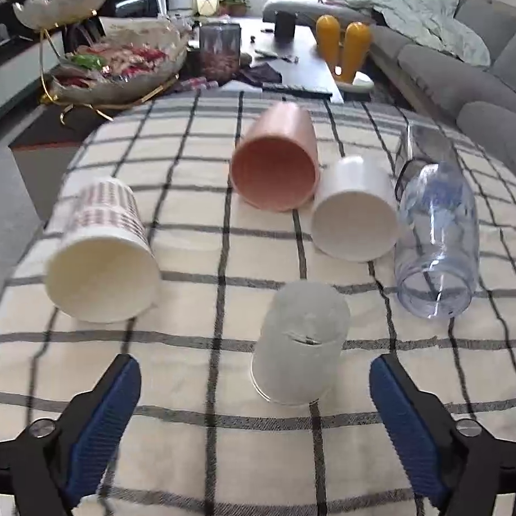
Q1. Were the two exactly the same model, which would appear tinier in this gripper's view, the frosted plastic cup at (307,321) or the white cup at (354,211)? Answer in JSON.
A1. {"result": "the white cup"}

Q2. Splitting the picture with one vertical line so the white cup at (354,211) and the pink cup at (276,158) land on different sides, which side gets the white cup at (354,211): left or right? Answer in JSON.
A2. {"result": "right"}

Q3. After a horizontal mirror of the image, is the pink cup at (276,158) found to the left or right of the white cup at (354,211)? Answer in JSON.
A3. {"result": "right"}

